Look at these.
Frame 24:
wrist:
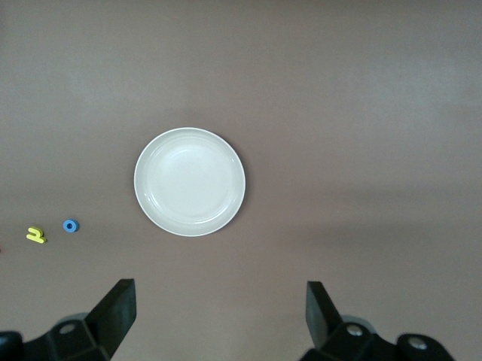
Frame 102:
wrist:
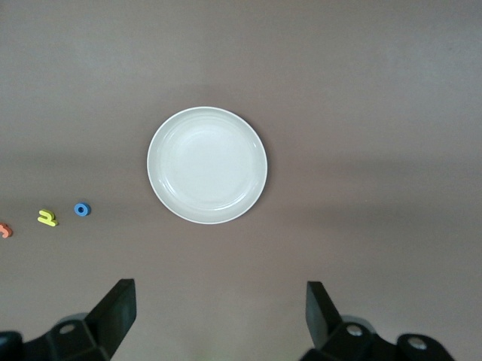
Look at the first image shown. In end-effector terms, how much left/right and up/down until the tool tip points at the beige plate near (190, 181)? Left 8.4 centimetres, up 1.6 centimetres
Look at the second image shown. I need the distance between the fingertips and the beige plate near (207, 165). 35.4 centimetres
